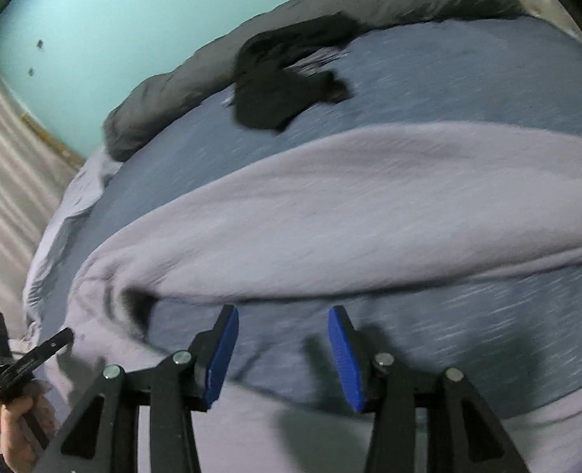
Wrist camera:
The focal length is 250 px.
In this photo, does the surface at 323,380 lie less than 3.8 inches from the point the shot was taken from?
No.

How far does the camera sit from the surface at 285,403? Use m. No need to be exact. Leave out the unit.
0.13

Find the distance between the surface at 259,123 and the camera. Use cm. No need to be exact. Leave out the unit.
38

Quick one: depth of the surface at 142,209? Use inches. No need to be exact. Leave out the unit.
18

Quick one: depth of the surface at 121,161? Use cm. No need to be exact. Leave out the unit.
95

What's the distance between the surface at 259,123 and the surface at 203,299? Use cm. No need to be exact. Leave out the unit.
30

